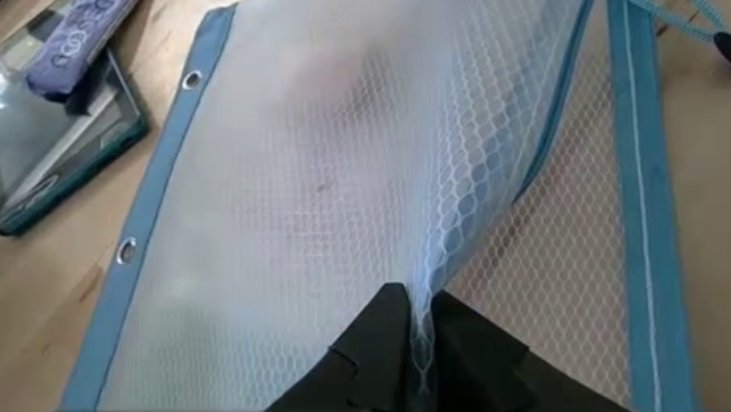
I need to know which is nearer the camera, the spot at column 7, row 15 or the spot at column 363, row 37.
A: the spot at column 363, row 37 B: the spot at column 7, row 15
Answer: A
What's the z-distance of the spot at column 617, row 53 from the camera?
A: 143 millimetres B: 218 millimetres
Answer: B
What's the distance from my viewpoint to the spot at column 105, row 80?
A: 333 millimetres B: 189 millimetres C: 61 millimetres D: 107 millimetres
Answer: A
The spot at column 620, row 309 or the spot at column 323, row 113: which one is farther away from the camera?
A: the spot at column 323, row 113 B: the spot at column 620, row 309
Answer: A
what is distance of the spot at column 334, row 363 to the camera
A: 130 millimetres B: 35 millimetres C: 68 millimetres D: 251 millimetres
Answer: C
